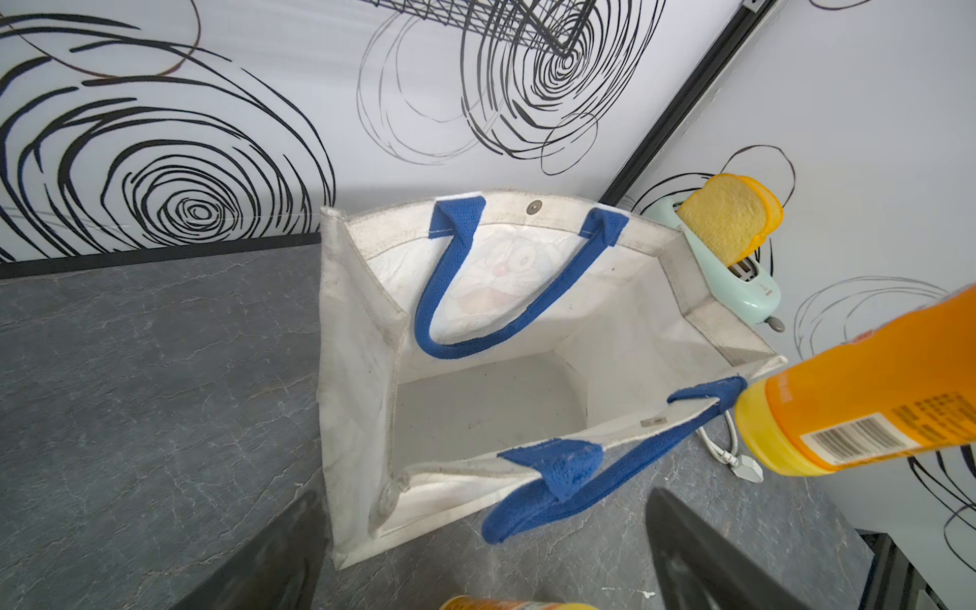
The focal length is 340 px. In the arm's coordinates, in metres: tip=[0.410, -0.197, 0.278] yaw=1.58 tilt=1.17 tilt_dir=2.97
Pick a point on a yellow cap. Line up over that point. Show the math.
Yellow cap: at (764, 437)
Going straight down, the gripper lands at: (366, 563)
Error right in the picture ≈ 0.155 m
Error up in the picture ≈ 0.037 m
Picture right, in the arm's axes = (cos(yaw), sin(yaw)) = (cos(1.58), sin(1.58)) = (-0.009, 1.000)
Picture up, in the arm's axes = (-sin(yaw), cos(yaw)) = (-1.000, -0.009)
Move = error right × picture right + error up × picture up = 0.155 × (-0.009, 1.000) + 0.037 × (-1.000, -0.009) = (-0.038, 0.155) m
Target = tip + move = (0.410, -0.197) + (-0.038, 0.155) = (0.372, -0.042) m
Length of the move = √((-0.038)² + 0.155²) = 0.160 m
Already lined up (within 0.02 m)? 0.160 ≥ 0.02, so no
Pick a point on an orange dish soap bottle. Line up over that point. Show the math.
Orange dish soap bottle: at (879, 399)
Going straight down, the gripper lands at: (366, 563)
Error right in the picture ≈ 0.150 m
Error up in the picture ≈ 0.036 m
Picture right, in the arm's axes = (cos(yaw), sin(yaw)) = (cos(1.58), sin(1.58)) = (-0.009, 1.000)
Picture up, in the arm's axes = (-sin(yaw), cos(yaw)) = (-1.000, -0.009)
Move = error right × picture right + error up × picture up = 0.150 × (-0.009, 1.000) + 0.036 × (-1.000, -0.009) = (-0.037, 0.150) m
Target = tip + move = (0.410, -0.197) + (-0.037, 0.150) = (0.373, -0.047) m
Length of the move = √((-0.037)² + 0.150²) = 0.154 m
Already lined up (within 0.02 m)? 0.154 ≥ 0.02, so no
